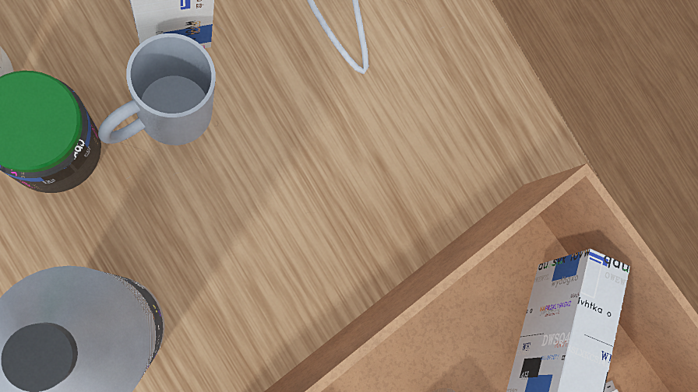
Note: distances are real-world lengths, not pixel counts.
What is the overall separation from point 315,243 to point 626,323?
12.10 inches

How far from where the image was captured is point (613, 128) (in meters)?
1.502

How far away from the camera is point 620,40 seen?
1532 millimetres

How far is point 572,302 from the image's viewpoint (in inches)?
24.10

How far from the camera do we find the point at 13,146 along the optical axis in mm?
536

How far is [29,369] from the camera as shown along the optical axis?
33.3 centimetres

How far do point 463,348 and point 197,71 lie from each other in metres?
0.345

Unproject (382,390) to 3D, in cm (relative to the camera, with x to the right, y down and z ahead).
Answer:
(3.0, 17.4, 67.2)

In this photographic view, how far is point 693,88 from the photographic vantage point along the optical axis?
1552 millimetres

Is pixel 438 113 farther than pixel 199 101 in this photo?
Yes

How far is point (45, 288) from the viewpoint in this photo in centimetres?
39.1

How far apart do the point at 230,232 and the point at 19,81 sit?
0.216 metres

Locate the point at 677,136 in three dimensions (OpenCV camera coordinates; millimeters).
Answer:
(671, -122, 1530)

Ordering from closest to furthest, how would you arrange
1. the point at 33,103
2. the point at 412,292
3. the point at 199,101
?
1. the point at 33,103
2. the point at 412,292
3. the point at 199,101

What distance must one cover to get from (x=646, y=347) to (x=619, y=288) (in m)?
0.128

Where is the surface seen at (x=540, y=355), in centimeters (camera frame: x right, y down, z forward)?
(16.0, 13.4, 62.8)

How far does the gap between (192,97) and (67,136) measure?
0.488 ft

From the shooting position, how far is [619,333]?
726 millimetres

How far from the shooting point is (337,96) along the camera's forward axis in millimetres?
703

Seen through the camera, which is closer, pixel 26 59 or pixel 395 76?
pixel 26 59

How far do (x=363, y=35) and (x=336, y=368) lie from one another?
32.3cm

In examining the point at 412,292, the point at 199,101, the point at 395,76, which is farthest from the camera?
the point at 395,76
